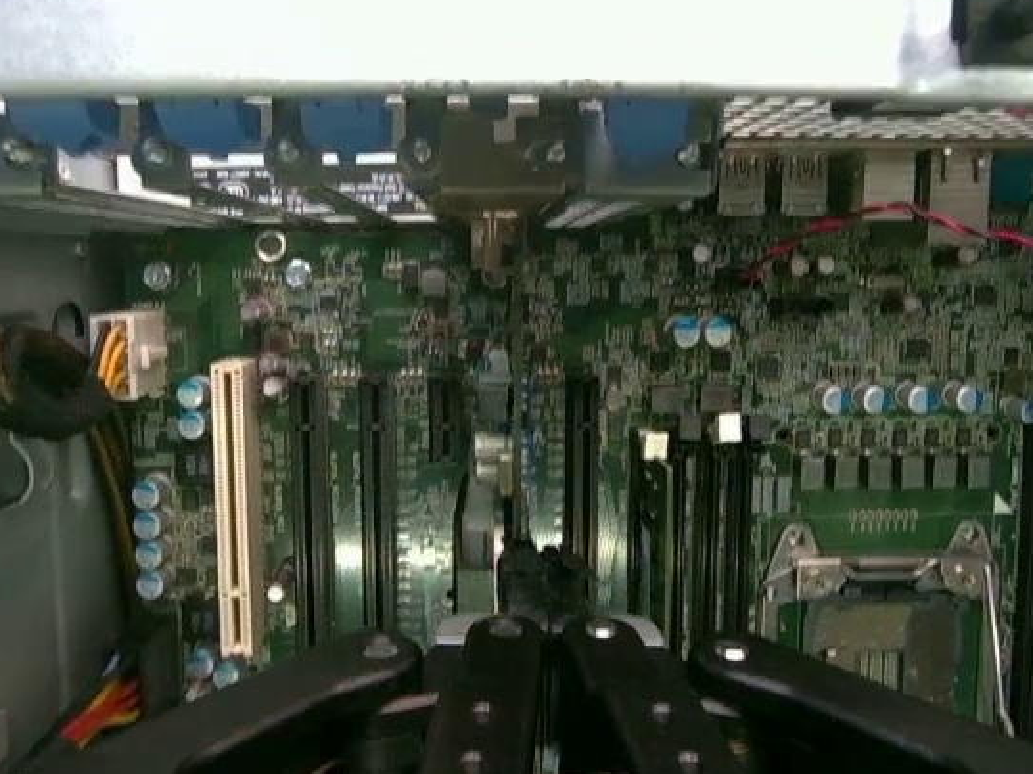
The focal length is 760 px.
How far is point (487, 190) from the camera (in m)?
0.12
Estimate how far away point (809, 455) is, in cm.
23.2
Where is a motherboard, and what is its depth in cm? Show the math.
Pixel: (761, 401)
Edge pixels: (135, 435), (1024, 442)
Size in the image = sqrt((1024 - 135)^2 + (442 - 435)^2) = 889 px
True size ≈ 27.4 cm
Distance = focal length * true size / size in the image = 760 * 27.4 / 889 = 23.4 cm
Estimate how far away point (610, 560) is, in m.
0.23
